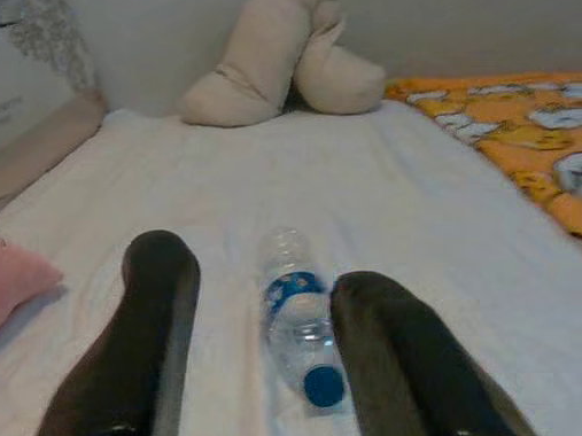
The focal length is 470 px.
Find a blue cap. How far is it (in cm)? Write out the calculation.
Pixel: (323, 381)
Edges: (324, 365), (324, 406)
Apparent size = 406 - 365 = 41 px
Real size ≈ 3.0 cm
Distance = focal length · real size / apparent size = 470 · 3.0 / 41 = 34.4 cm
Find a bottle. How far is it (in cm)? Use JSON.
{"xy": [297, 327], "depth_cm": 37.2}
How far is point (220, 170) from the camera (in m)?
0.81
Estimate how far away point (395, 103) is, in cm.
109.8
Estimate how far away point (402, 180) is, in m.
0.70
